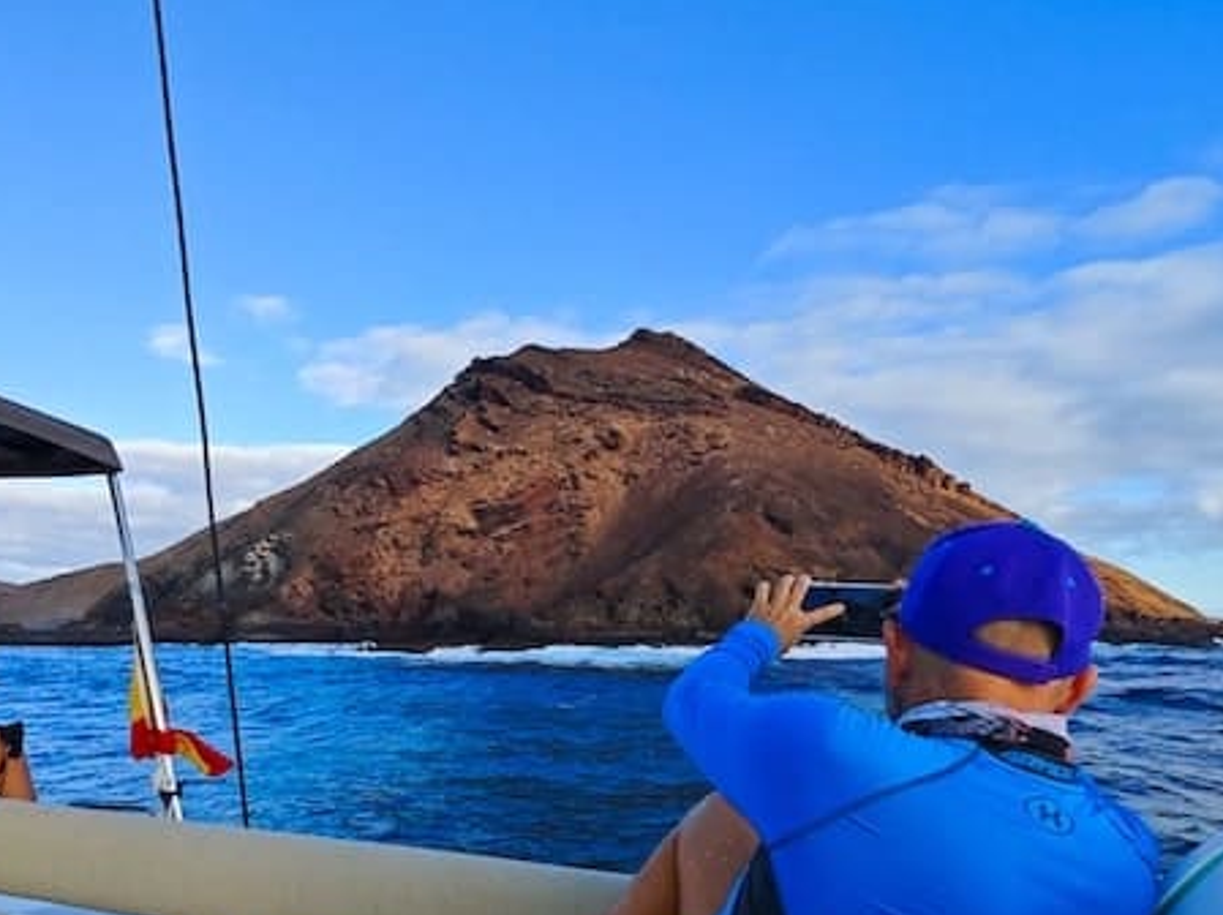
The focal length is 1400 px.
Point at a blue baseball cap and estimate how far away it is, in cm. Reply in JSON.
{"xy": [1003, 595], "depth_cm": 155.1}
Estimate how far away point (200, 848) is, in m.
2.363
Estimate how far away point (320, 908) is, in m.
2.293
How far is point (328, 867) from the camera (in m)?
2.298
